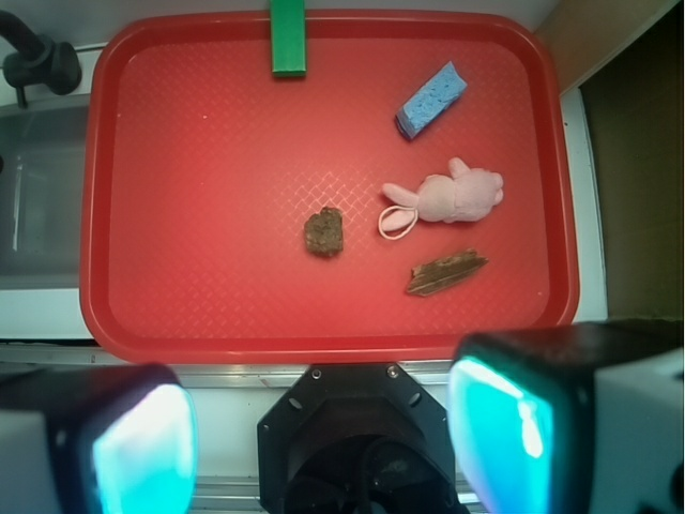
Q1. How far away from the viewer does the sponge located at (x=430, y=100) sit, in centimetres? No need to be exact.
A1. 28 centimetres

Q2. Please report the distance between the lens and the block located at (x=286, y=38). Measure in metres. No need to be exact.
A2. 0.29 metres

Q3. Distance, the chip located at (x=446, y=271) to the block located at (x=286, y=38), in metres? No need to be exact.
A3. 0.23 metres

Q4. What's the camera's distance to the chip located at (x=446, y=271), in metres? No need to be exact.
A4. 0.28 metres

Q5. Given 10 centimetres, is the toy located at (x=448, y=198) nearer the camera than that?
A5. nope

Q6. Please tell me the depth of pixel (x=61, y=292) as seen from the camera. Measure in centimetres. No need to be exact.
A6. 28 centimetres

